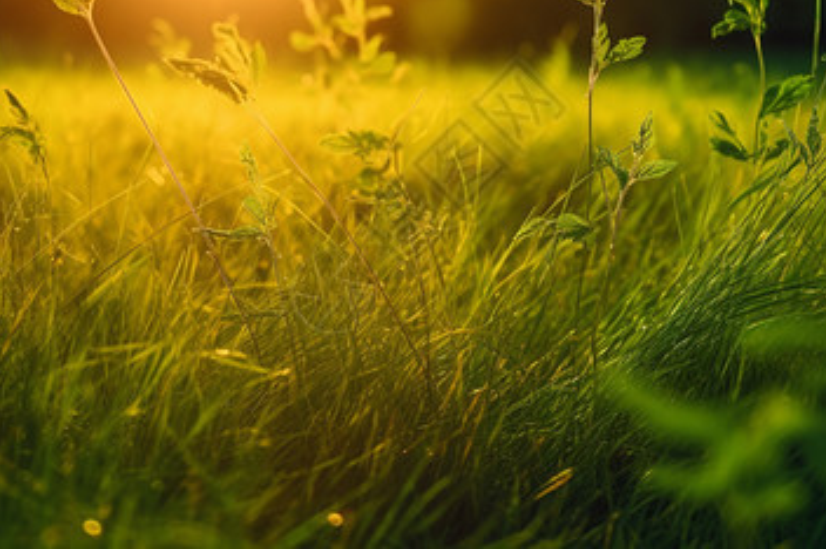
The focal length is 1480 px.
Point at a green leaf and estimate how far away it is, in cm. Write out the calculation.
Position in the image: (212, 76)
Edge pixels: (167, 59), (247, 95)
Span in the image = √((247 - 167)² + (95 - 59)²) = 88 px
True span ≈ 4.7 cm
Distance from the camera = focal length · true span / span in the image = 1480 · 4.7 / 88 = 79.0 cm
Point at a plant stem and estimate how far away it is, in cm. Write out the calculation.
Position in the image: (174, 177)
Edge pixels: (87, 10), (259, 355)
Span in the image = √((259 - 87)² + (355 - 10)²) = 385 px
True span ≈ 20.1 cm
Distance from the camera = focal length · true span / span in the image = 1480 · 20.1 / 385 = 77.3 cm
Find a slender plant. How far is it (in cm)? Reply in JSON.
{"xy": [83, 8], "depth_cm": 79.6}
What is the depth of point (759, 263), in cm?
85.0
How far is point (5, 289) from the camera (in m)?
0.839
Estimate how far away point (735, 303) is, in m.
0.847
